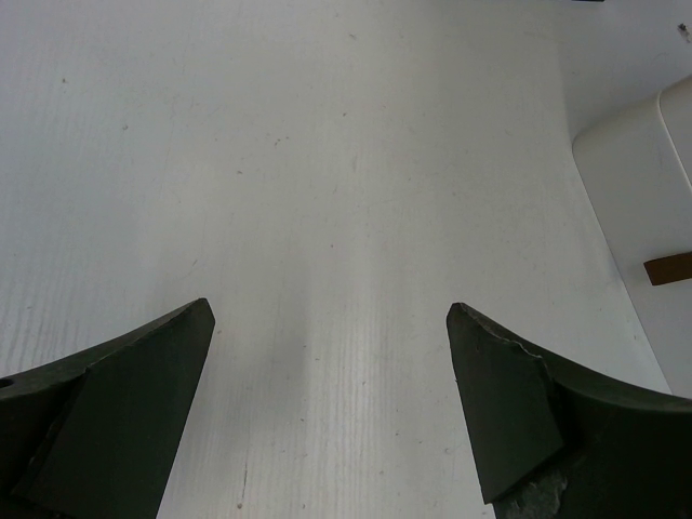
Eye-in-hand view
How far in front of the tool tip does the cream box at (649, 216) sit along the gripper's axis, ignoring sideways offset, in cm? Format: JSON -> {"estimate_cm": 16.7}
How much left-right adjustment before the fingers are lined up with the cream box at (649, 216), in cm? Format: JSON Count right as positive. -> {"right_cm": 25.2}
